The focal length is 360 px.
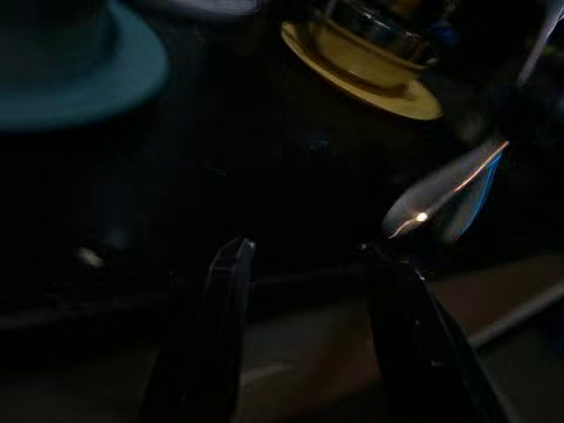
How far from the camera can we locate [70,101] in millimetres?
180

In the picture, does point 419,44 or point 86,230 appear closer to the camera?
point 86,230

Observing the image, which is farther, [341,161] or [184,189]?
[341,161]

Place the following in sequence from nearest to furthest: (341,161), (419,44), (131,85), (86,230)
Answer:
1. (86,230)
2. (131,85)
3. (341,161)
4. (419,44)

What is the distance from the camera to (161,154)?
19.9 centimetres

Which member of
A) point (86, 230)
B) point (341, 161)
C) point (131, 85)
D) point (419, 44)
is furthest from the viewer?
point (419, 44)

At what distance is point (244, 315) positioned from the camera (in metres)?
0.081

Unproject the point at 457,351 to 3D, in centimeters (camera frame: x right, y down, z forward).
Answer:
(3.2, 2.7, 6.8)

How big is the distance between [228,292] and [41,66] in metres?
0.177

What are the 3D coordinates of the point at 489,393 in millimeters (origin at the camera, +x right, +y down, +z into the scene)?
(34, 32, 61)

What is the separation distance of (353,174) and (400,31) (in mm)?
196

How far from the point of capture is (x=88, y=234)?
14.6 centimetres

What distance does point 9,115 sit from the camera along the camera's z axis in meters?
0.157

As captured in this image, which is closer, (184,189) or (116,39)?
(184,189)

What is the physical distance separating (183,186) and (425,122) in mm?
358

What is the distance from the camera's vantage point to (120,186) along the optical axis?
6.72 inches

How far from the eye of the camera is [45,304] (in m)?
0.122

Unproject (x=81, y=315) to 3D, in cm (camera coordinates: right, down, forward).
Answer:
(-7.3, 3.8, 12.5)

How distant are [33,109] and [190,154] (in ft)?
0.254

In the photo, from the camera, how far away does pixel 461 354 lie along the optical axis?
6.7 centimetres

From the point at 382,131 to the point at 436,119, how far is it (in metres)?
0.157

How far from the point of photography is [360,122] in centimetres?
36.1

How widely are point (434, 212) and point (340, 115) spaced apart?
0.602 feet
